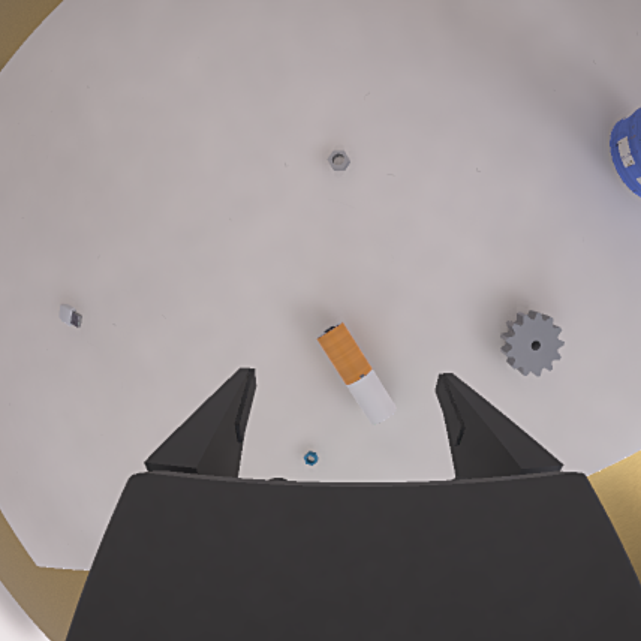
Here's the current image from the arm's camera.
left/right shift for the nut seen at [313, 456] = Left: 1.8 cm.
the gear seen at [523, 340] horizontal side vs hand = Right.
left or right from the fingertips to the battery seen at [357, 373] = Right.
the plug seen at [69, 315] sideways correction = Left: 25.4 cm.
distance from fingertips to the nut seen at [339, 155] = 16.9 cm.
